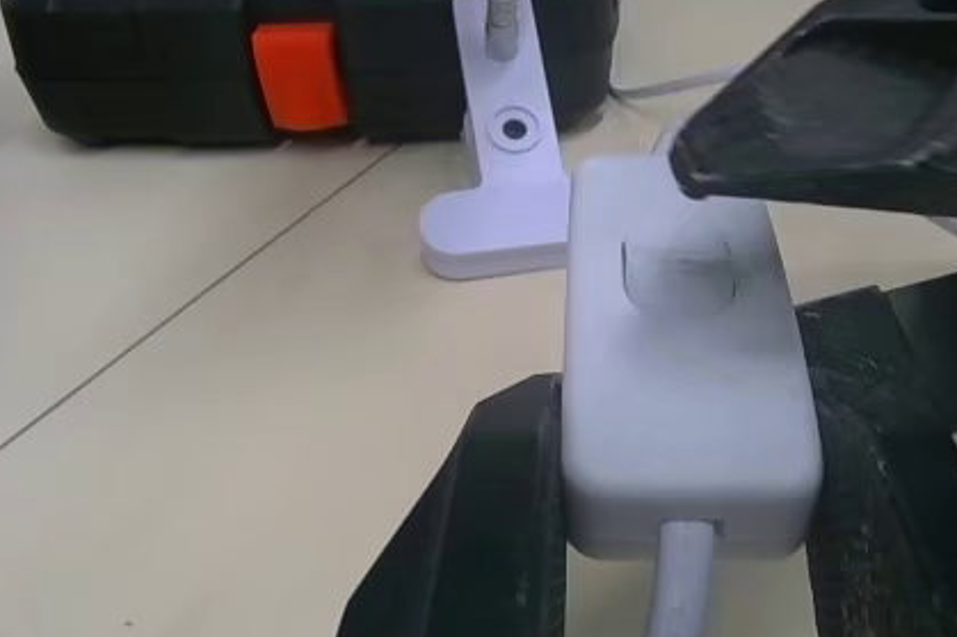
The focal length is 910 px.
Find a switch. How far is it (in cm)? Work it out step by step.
Position in the image: (677, 366)
Opposite edges: (567, 506), (814, 506)
Apparent size = 814 - 567 = 247 px
Actual size ≈ 2.2 cm
Distance = focal length * actual size / apparent size = 910 * 2.2 / 247 = 8.1 cm
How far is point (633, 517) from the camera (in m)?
0.08
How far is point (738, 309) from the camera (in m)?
0.09
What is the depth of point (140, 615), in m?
0.20
